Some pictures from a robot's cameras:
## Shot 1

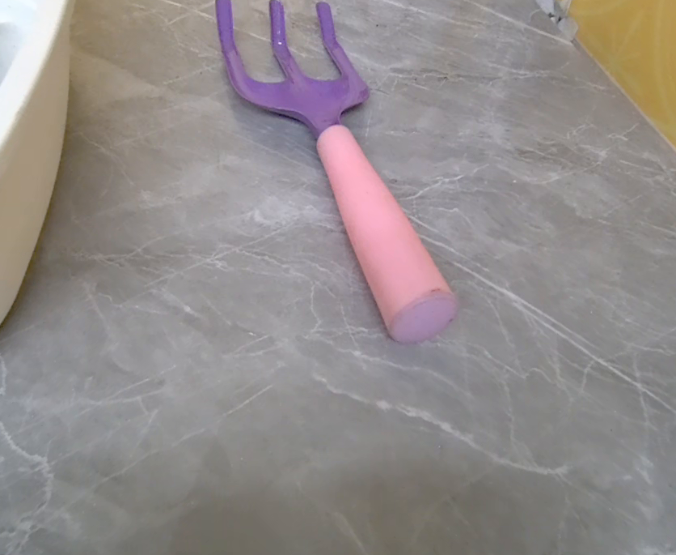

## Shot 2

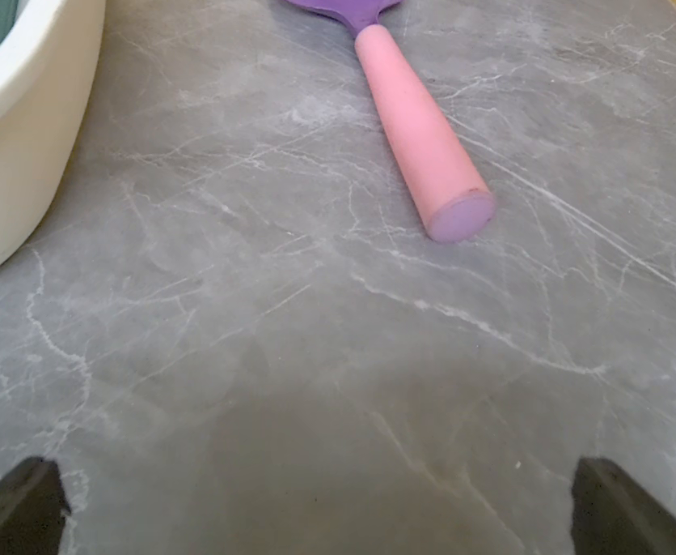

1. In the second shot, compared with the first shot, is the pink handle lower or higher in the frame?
higher
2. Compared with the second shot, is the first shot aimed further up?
yes
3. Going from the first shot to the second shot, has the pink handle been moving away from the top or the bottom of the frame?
the bottom
